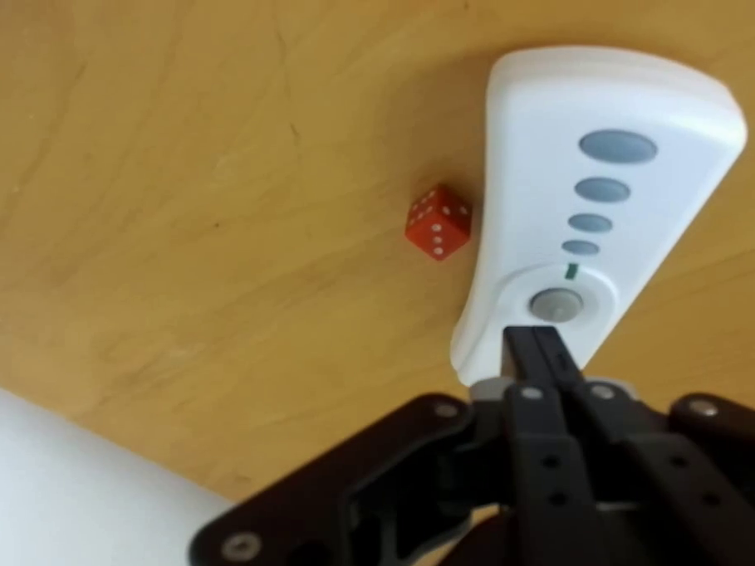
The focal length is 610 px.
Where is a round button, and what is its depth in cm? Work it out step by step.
Location: (557, 304)
Edge pixels: (529, 305), (583, 305)
Apparent size = 583 − 529 = 54 px
Physical size ≈ 1.5 cm
Depth = focal length × physical size / apparent size = 610 × 1.5 / 54 = 16.9 cm
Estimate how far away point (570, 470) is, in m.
0.095
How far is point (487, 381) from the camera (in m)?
0.157
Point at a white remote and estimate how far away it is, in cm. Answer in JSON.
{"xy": [543, 198], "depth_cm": 15.2}
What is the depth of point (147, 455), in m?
0.372
